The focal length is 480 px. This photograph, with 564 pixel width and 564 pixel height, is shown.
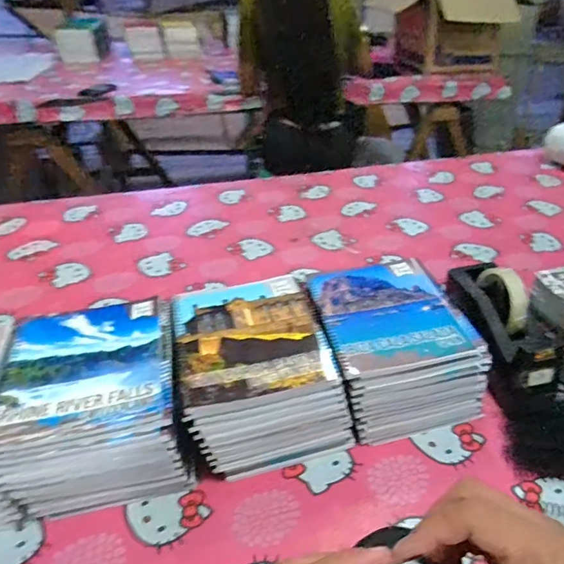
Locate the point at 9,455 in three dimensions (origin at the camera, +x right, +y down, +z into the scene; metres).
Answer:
(-0.234, 0.156, 0.446)

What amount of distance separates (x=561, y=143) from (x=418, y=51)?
1.263 metres

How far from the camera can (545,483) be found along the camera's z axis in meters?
0.457

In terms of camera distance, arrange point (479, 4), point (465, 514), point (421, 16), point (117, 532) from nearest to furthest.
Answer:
1. point (465, 514)
2. point (117, 532)
3. point (479, 4)
4. point (421, 16)

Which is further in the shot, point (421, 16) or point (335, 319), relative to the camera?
point (421, 16)

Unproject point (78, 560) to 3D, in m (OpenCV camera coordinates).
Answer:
(-0.193, 0.269, 0.459)

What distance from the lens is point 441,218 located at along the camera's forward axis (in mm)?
1001

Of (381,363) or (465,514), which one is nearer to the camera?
(465,514)

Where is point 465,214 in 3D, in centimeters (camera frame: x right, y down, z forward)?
(40.1, -14.1, 103.2)

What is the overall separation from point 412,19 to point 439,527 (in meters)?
2.383

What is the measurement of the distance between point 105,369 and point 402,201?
2.568 ft

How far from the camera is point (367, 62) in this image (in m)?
1.956

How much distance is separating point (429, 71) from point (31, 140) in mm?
1547

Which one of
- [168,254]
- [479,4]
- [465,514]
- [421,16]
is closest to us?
[465,514]

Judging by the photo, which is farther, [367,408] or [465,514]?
[367,408]

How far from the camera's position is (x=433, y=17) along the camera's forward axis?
1.981m

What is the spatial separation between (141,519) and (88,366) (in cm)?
16.5

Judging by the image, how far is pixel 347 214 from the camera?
106.4cm

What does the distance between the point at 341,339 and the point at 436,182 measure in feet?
2.501

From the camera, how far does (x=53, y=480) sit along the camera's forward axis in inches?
18.52

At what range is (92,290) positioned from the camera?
0.870 metres

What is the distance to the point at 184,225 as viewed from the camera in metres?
1.057

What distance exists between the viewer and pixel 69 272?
92.3 cm
